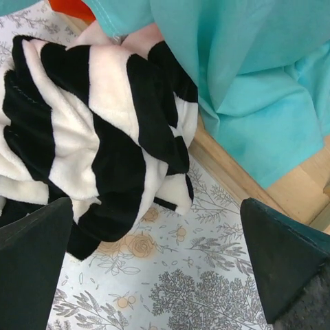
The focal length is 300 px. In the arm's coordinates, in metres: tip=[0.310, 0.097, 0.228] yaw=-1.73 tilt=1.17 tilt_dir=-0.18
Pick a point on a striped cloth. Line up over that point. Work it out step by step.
Striped cloth: at (70, 137)
Going straight down, the gripper lands at: (147, 237)
Gap right in the image ≈ -0.082 m
Gap up in the image ≈ 0.095 m
Image right, in the arm's axes = (cos(yaw), sin(yaw)) = (cos(-1.73), sin(-1.73)) = (-0.159, -0.987)
Image up, in the arm's axes = (-sin(yaw), cos(yaw)) = (0.987, -0.159)
Move = gap right × image right + gap up × image up = -0.082 × (-0.159, -0.987) + 0.095 × (0.987, -0.159) = (0.107, 0.066) m
Target = tip + move = (0.310, 0.097) + (0.107, 0.066) = (0.417, 0.163) m
Distance to move = √(0.107² + 0.066²) = 0.126 m
Lined up to begin with (within 0.02 m)? 0.126 ≥ 0.02, so no
